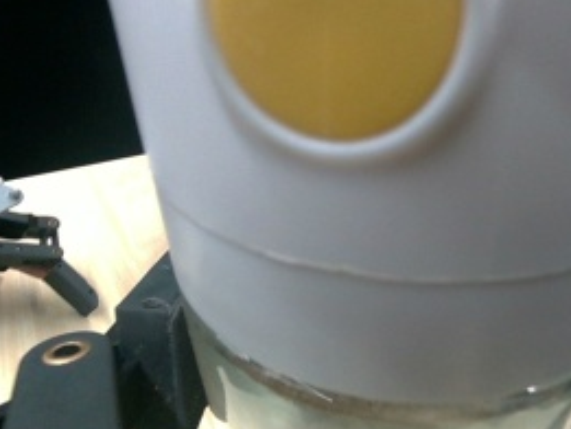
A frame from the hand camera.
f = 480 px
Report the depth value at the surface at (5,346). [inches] 12.3 in
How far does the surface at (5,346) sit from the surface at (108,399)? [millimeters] 299 mm
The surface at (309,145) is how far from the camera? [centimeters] 4.4 cm
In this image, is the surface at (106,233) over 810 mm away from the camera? no
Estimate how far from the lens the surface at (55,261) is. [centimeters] 32.4 cm
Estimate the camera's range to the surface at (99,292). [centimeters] 35.7 cm
